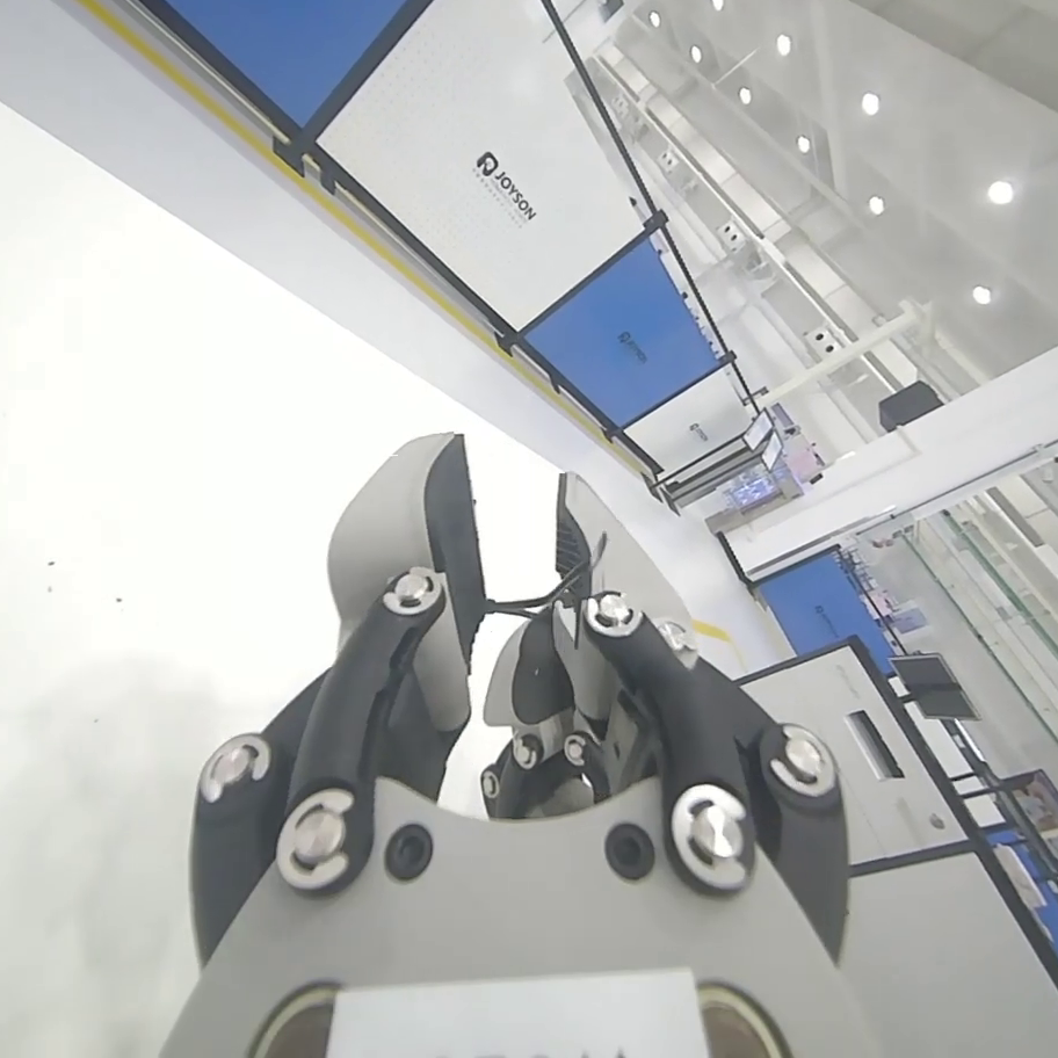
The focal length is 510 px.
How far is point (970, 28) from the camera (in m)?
3.636
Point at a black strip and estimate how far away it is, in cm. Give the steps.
Location: (659, 217)
Edges: (525, 334), (664, 216)
Apparent size = √((664 − 525)² + (334 − 216)²) = 182 px
Physical size ≈ 87.5 cm
Depth = focal length × physical size / apparent size = 510 × 87.5 / 182 = 245.2 cm
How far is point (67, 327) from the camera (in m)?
0.273
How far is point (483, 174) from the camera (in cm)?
213.2
